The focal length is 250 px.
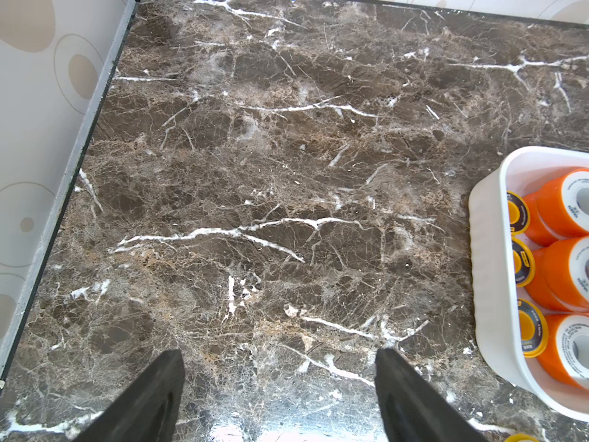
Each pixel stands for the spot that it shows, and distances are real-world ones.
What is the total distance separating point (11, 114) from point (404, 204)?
1.609ft

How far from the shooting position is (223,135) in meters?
0.339

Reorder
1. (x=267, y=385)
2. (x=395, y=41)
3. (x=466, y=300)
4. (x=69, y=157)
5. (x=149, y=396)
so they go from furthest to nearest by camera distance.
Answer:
(x=395, y=41), (x=69, y=157), (x=466, y=300), (x=267, y=385), (x=149, y=396)

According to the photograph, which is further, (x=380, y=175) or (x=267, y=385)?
(x=380, y=175)

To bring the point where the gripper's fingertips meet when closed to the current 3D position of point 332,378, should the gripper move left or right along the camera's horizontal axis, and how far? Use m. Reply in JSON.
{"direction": "right", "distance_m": 0.047}

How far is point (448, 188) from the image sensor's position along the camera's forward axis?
34.6cm

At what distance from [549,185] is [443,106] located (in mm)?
159

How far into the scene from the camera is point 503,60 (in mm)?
413

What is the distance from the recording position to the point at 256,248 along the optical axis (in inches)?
11.89

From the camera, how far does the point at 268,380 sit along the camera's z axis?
0.267 meters

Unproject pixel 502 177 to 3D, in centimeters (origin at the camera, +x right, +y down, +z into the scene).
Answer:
(22.0, -4.3, 28.0)

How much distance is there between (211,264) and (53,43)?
0.352m

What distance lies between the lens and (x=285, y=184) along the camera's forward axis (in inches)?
12.90

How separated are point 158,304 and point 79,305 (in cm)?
9.0

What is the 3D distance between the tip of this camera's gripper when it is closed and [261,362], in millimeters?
202

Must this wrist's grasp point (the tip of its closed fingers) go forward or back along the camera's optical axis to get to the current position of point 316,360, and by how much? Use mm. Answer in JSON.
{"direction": "forward", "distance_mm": 181}

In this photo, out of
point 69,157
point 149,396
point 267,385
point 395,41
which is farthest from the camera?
point 395,41

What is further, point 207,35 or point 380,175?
point 207,35

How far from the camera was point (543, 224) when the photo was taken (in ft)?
1.024

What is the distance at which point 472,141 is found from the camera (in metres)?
0.368

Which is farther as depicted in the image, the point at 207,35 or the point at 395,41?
the point at 395,41

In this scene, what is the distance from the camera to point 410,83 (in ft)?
1.270

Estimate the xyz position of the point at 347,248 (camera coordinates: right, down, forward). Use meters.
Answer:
(0.064, 0.032, 0.312)

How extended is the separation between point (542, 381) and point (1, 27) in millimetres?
694

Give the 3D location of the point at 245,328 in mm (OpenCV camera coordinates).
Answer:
(-56, 114, 278)

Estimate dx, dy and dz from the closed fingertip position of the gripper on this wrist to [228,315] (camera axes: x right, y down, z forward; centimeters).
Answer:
(-6.9, 5.2, 18.4)

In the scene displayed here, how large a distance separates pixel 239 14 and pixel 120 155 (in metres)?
0.286
